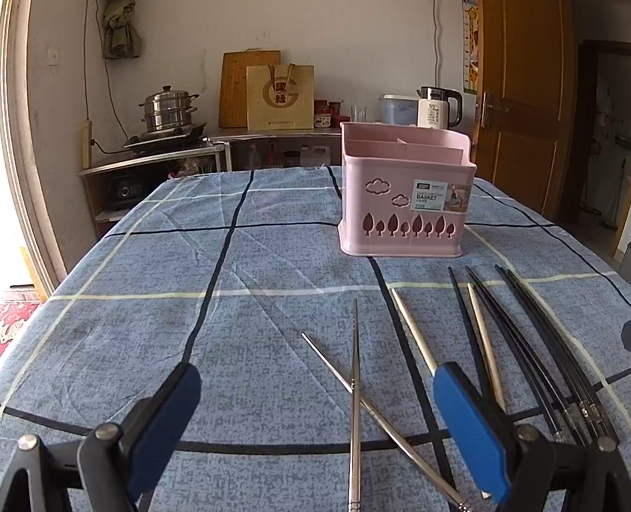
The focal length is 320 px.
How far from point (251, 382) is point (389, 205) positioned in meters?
0.227

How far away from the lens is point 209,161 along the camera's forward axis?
1.317 meters

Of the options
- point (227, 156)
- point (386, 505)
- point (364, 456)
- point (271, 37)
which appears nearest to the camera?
point (386, 505)

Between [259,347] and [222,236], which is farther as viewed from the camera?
[222,236]

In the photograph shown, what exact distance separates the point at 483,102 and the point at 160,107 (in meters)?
1.497

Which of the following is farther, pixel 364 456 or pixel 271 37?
pixel 271 37

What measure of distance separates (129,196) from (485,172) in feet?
5.793

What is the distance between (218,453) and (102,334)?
166 mm

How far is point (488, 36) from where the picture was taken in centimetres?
105.0

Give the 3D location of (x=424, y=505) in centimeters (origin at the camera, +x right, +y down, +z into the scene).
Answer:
(5.6, 12.5, 11.7)

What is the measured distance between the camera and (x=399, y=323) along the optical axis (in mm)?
248

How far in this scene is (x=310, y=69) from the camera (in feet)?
4.207

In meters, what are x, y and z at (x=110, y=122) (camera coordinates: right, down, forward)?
(-1.097, -0.747, 1.339)

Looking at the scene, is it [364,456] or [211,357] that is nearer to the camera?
[364,456]

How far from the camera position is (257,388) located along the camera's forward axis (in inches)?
7.50

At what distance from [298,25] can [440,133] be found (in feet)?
4.940

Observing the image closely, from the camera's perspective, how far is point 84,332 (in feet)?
0.755

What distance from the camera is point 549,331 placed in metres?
0.224

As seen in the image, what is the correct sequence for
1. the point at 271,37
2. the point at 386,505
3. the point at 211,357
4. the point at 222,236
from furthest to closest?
the point at 271,37 → the point at 222,236 → the point at 211,357 → the point at 386,505

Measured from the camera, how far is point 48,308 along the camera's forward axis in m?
0.253

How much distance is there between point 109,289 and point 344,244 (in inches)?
10.68

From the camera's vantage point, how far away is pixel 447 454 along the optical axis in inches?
5.66

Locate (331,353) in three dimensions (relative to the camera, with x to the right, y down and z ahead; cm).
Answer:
(1.2, 7.1, 22.1)
